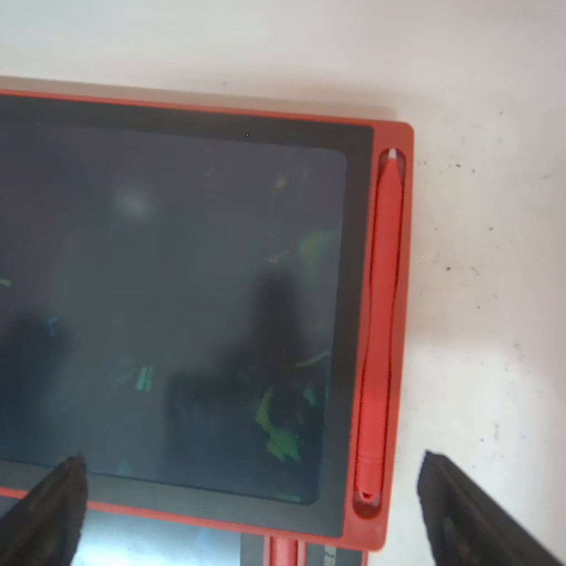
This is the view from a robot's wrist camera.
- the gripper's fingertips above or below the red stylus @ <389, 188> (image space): below
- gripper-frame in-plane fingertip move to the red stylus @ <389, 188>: 1.9 inches to the right and 2.0 inches up
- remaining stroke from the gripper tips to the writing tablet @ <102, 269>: 2.6 inches
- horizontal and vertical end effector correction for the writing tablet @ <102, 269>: 2.3 inches to the left and 0.8 inches up
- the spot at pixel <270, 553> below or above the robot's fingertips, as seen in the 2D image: below
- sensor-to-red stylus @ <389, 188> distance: 5.3 inches
